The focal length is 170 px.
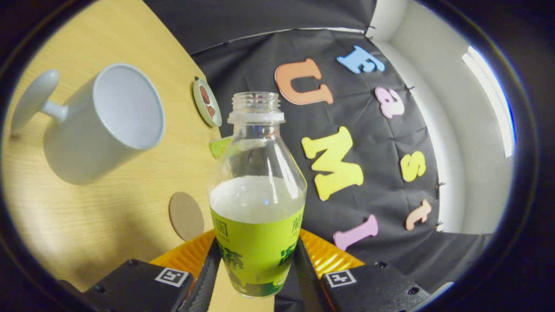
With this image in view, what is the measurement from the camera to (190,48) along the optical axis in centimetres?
71.4

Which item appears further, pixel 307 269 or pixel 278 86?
pixel 278 86

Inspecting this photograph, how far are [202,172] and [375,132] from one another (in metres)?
0.89

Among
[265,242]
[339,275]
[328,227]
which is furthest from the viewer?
[328,227]

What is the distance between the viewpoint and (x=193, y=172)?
0.35m

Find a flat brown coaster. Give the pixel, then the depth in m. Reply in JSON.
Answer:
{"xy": [186, 216], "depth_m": 0.253}

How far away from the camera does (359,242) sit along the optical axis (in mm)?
761

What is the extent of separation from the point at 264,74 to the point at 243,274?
91.8 centimetres

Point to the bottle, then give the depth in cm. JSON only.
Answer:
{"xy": [257, 196], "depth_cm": 8.5}

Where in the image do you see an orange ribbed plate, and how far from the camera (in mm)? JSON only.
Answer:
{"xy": [185, 258], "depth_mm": 77}

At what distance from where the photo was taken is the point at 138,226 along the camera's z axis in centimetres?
13.4

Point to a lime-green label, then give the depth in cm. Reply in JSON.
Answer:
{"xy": [257, 249], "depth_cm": 8.8}

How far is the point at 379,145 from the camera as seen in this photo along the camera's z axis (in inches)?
33.56

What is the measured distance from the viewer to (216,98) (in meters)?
0.77

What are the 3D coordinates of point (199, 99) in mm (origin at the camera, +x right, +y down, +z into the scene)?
(-244, -210, 483)

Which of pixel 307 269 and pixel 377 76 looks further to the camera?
pixel 377 76

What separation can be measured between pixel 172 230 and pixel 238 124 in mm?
225

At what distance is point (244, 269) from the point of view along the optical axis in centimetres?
9.4

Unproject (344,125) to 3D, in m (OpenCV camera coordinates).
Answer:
(0.350, -0.179, 0.838)

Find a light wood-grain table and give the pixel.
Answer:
(88,223)

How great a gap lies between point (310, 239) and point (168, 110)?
14.64 inches

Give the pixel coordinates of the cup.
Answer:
[96,123]

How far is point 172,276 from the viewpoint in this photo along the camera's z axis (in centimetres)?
5.1
